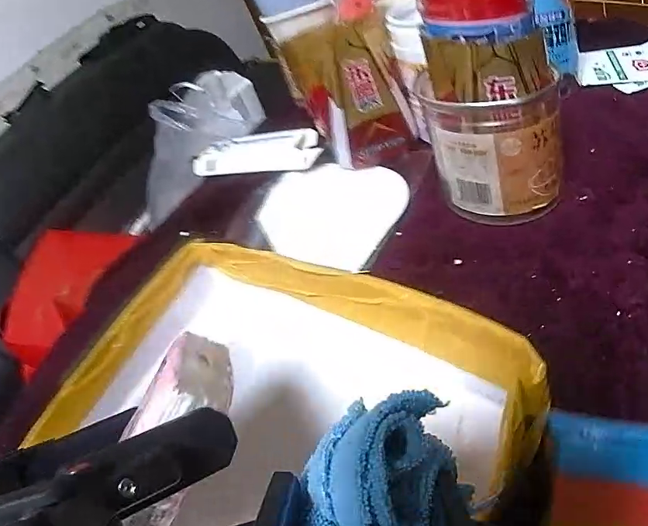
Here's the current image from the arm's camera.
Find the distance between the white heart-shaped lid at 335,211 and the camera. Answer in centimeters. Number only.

32.7

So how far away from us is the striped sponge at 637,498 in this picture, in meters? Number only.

0.119

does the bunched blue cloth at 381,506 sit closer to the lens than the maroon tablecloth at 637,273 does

yes

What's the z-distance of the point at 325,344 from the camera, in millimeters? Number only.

230

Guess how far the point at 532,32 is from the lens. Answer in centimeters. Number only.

20.5

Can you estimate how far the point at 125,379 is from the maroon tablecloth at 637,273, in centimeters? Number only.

29.4

